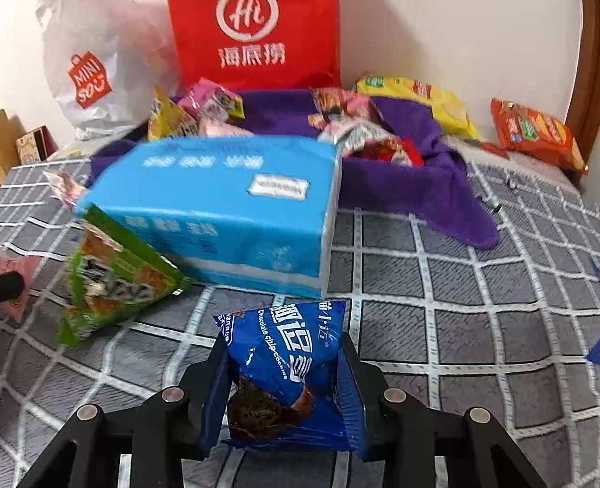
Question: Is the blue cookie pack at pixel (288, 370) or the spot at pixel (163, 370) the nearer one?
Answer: the blue cookie pack at pixel (288, 370)

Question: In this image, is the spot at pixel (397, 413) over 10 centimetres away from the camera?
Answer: no

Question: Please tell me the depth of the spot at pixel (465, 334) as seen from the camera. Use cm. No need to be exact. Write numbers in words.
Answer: fourteen centimetres

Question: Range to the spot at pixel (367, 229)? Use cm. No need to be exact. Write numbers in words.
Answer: twenty centimetres

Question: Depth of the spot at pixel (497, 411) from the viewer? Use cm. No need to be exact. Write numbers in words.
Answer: ten centimetres

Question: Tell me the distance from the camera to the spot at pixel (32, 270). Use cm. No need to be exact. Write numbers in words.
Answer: seventeen centimetres

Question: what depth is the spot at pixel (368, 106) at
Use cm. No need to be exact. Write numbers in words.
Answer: twenty-six centimetres

